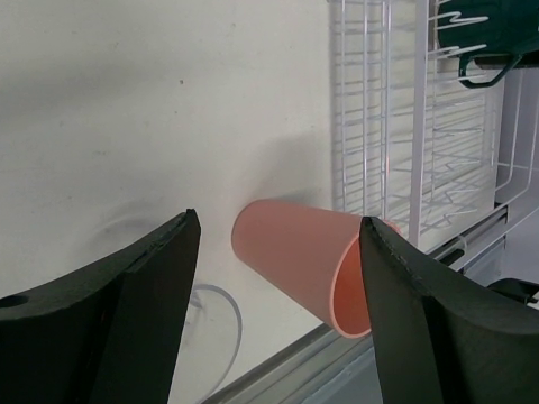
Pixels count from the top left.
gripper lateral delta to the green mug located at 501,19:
right: 22.1 cm
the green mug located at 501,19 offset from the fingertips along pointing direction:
34.4 cm
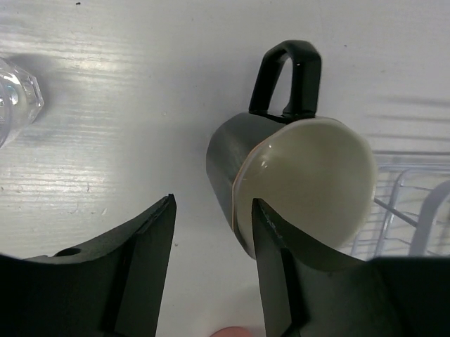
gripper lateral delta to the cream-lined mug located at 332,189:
right: 6.8 cm
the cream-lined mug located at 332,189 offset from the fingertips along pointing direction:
1.1 cm
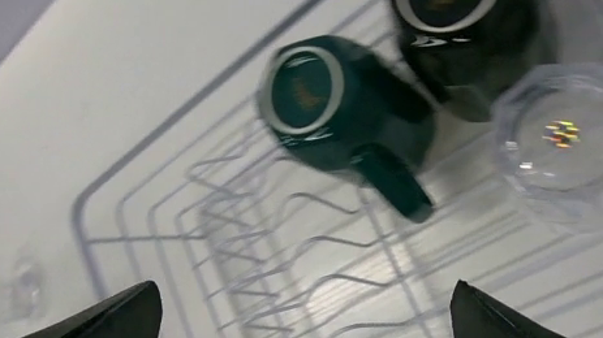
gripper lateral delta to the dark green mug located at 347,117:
right: 1.7 cm
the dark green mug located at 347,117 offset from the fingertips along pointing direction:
13.1 cm
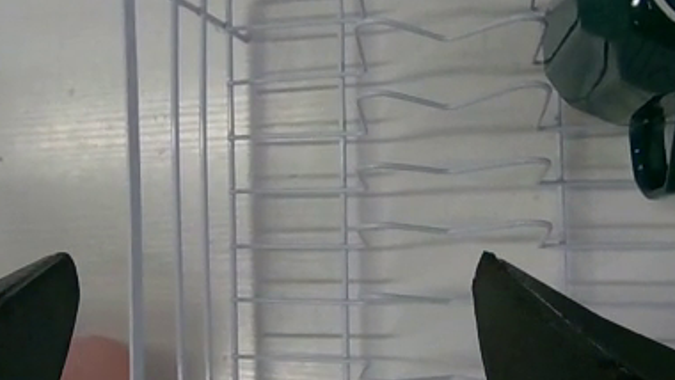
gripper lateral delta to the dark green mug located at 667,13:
right: 12.9 cm
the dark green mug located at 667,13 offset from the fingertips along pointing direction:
11.4 cm
